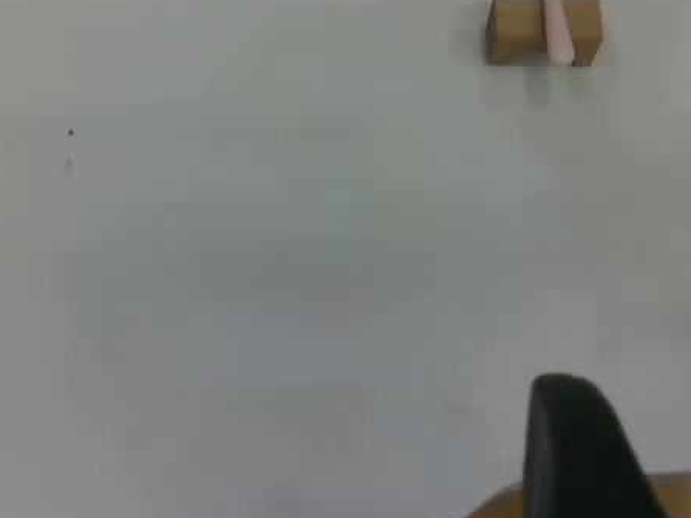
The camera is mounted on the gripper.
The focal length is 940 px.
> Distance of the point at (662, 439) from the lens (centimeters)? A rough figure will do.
It's about 46 cm away.
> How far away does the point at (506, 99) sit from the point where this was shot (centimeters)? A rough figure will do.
54 cm, roughly.
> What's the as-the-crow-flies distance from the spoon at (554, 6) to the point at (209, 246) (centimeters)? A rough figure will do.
approx 23 cm
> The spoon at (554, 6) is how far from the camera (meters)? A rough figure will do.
Maybe 0.51 m.
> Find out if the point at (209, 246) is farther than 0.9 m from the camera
no
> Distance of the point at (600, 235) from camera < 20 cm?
no
